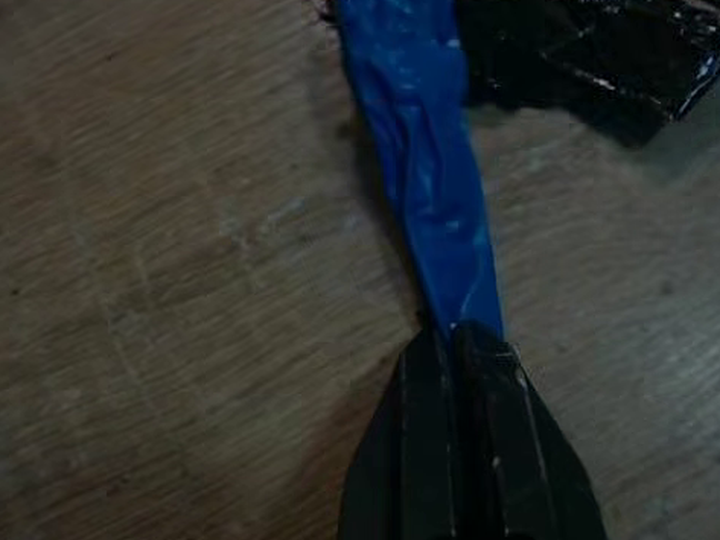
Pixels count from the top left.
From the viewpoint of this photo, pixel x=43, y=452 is 112 millimetres away.
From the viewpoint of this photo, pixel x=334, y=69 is 124 millimetres away.
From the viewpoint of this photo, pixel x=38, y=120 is 131 millimetres away.
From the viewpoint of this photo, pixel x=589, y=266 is 110 millimetres away.
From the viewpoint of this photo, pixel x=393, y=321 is 109 millimetres away.
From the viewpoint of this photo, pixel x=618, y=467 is 100 millimetres away.
